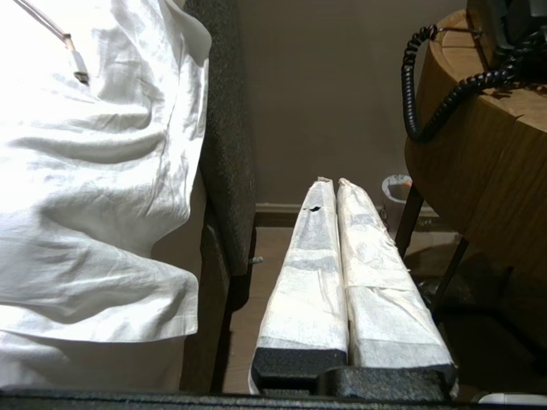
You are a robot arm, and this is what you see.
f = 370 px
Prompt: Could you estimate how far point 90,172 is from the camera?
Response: Approx. 0.281 m

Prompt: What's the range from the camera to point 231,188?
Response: Approx. 0.633 m

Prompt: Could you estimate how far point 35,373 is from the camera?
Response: Approx. 0.236 m

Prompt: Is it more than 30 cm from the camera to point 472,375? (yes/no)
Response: Yes

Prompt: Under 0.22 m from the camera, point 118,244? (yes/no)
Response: No

